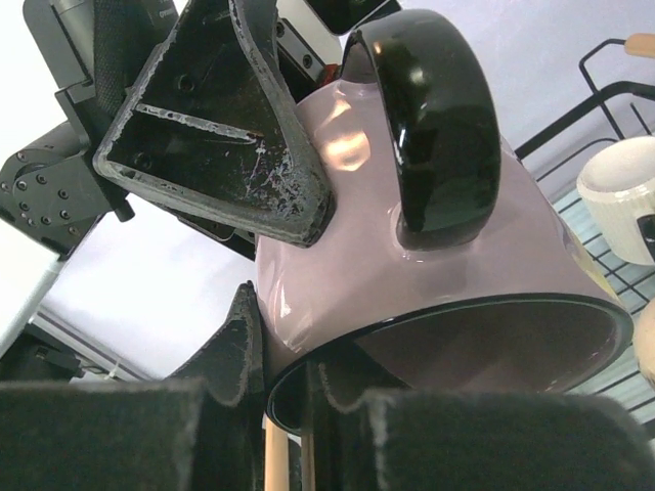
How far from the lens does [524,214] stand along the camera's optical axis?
107 millimetres

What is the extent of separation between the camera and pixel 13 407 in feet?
0.102

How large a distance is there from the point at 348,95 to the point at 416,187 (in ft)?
0.171

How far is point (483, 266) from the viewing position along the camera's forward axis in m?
0.095

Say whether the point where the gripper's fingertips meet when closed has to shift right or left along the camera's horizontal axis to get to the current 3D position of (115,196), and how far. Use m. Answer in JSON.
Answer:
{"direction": "left", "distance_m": 0.105}

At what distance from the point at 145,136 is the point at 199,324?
2.148 feet

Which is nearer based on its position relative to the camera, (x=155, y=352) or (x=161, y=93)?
(x=161, y=93)

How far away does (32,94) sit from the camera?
1.776 feet

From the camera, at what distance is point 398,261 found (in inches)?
3.80

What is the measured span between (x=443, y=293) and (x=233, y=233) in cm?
11.2

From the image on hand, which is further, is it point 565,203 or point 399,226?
point 565,203

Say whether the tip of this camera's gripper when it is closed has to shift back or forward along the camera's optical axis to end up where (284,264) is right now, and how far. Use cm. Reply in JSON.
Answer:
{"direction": "back", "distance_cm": 3.9}

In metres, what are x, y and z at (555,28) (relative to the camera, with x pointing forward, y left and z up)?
(0.598, -0.296, 0.284)

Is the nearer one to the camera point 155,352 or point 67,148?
point 67,148

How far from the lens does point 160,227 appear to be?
0.650 m

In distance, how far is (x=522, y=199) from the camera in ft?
0.362

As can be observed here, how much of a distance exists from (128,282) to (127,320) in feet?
0.251

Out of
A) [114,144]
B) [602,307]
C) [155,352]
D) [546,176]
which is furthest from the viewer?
[155,352]

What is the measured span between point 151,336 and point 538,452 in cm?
78.9

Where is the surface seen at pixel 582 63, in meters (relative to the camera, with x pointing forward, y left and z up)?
(0.619, -0.342, 0.245)

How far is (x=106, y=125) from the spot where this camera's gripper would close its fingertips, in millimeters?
161

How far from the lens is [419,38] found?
8.4cm

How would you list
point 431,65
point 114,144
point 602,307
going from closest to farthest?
point 431,65, point 602,307, point 114,144

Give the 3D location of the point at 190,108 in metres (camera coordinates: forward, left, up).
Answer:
(0.134, 0.043, 0.042)

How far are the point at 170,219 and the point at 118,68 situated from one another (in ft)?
1.508

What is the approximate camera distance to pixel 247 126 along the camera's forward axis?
120 mm

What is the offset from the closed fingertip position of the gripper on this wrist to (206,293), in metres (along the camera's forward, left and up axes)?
(0.565, 0.187, -0.061)
